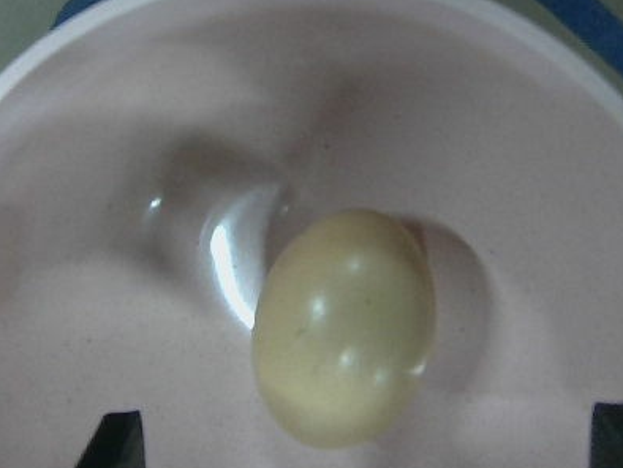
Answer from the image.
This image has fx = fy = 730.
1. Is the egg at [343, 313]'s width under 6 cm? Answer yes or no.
yes
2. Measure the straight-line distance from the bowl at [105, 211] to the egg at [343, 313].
approx 6.2 cm
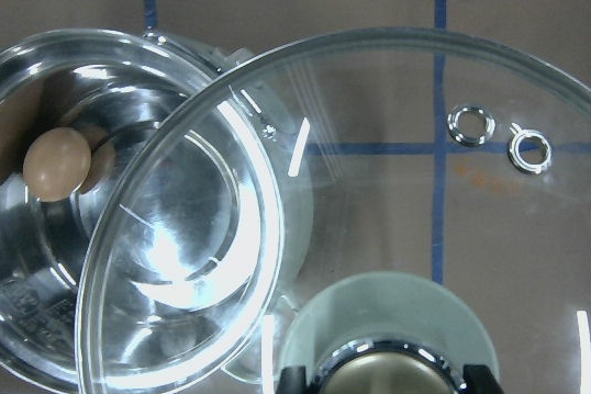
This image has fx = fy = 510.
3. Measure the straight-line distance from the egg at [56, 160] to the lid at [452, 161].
approx 30.8 cm
